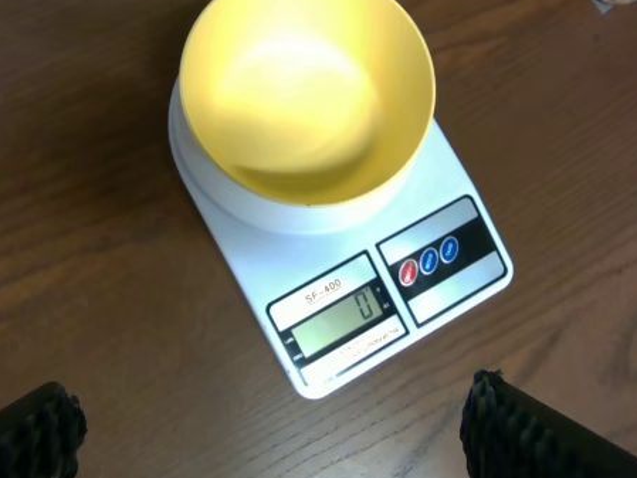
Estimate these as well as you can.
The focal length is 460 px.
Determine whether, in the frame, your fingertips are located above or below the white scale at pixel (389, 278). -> below
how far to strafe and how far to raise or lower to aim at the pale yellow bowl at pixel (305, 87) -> right: 18 millimetres / up: 38 millimetres
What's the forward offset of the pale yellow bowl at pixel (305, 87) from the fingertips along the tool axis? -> 197 millimetres
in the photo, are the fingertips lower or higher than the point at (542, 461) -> higher
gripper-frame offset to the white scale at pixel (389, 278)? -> right: 68 millimetres / down: 63 millimetres / forward: 161 millimetres
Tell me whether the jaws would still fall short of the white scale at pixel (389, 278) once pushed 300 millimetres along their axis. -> no
